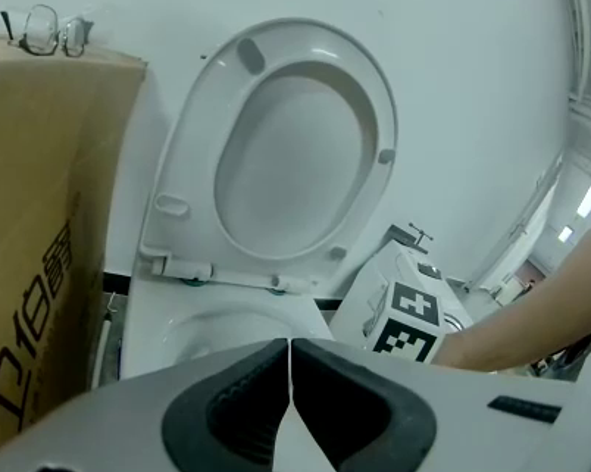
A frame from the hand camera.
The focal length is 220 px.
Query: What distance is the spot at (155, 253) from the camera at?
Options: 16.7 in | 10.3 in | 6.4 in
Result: 10.3 in
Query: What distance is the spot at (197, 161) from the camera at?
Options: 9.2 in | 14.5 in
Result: 9.2 in
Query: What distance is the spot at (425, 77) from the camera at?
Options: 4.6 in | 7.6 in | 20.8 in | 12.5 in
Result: 20.8 in
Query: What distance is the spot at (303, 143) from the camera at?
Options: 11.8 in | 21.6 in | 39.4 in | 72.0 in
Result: 11.8 in
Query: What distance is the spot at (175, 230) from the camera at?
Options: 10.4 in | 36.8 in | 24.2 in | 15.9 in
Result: 10.4 in
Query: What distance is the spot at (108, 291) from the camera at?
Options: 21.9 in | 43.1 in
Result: 21.9 in
